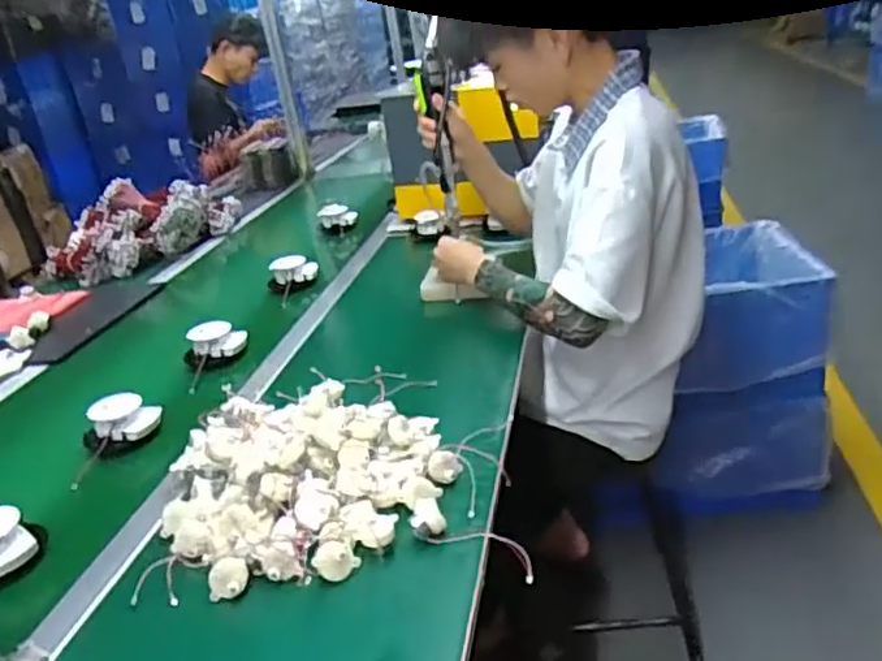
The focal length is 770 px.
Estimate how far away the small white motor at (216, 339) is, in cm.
118.1
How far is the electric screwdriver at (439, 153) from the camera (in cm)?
124.8
